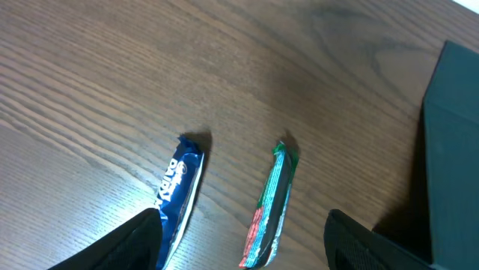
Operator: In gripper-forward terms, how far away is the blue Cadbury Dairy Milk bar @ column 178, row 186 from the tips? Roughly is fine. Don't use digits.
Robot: Twelve centimetres
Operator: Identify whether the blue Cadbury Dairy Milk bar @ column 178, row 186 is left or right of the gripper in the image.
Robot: Left
